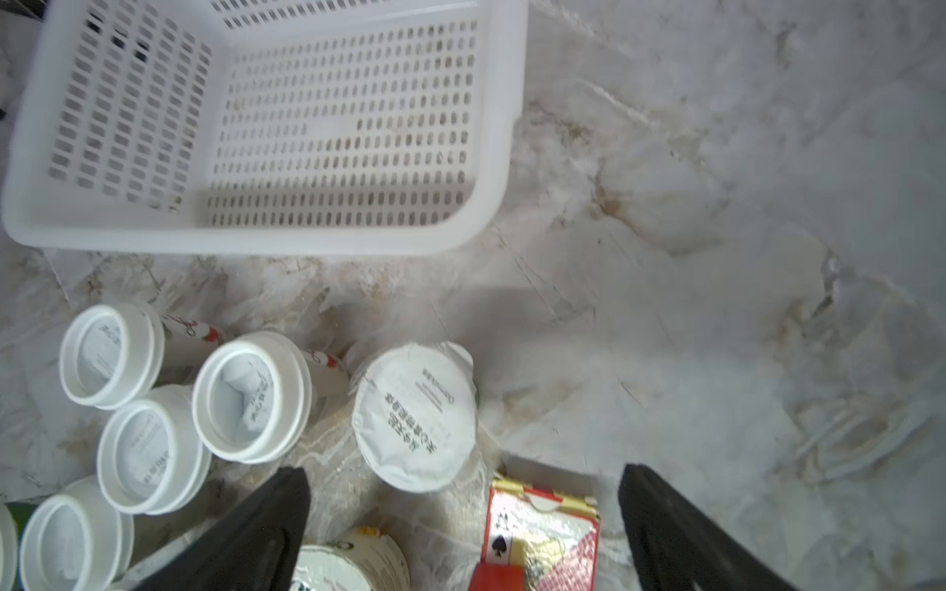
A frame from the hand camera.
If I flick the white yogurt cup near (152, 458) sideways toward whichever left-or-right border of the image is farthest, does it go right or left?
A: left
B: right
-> B
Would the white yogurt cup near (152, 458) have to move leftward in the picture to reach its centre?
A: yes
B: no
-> B
